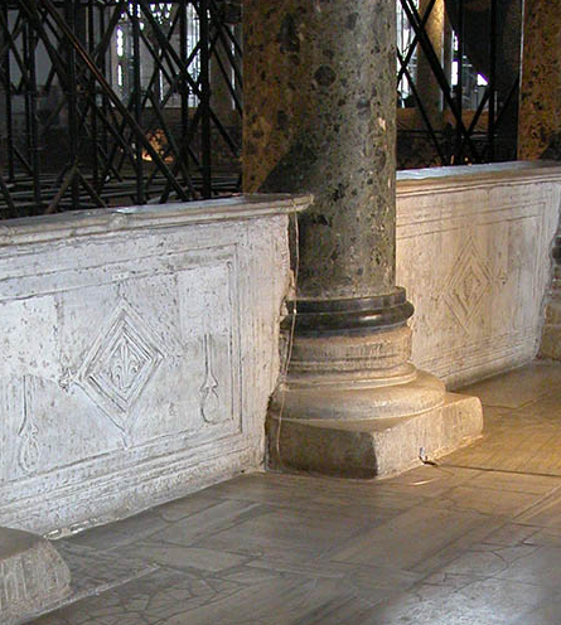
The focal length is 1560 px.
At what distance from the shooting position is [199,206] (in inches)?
201

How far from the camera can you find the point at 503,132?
15.7 meters

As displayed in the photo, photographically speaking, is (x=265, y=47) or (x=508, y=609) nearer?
(x=508, y=609)

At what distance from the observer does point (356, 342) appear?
547 centimetres

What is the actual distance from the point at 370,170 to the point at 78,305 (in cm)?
137

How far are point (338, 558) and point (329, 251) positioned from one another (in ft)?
4.82

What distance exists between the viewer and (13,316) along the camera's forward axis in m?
4.33

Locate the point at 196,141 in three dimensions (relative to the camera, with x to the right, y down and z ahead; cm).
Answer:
(-108, -219, 2011)

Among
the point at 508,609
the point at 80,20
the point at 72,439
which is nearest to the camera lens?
the point at 508,609

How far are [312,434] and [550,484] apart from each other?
0.82m

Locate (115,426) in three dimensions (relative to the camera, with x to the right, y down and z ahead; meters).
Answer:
(-0.50, 0.35, 4.73)

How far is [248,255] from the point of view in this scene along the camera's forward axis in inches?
208

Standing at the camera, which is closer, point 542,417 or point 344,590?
point 344,590

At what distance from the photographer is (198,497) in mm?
5013

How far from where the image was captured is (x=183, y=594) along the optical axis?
3981mm

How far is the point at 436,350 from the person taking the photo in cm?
671

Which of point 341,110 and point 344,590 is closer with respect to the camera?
point 344,590

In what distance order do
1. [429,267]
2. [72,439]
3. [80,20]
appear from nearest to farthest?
1. [72,439]
2. [429,267]
3. [80,20]

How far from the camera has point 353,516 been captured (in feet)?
15.6

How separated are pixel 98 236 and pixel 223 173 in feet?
41.6

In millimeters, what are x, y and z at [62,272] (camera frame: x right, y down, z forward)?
(-628, -114, 4491)

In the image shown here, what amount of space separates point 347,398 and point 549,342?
2.38m

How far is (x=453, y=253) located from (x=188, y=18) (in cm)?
1626
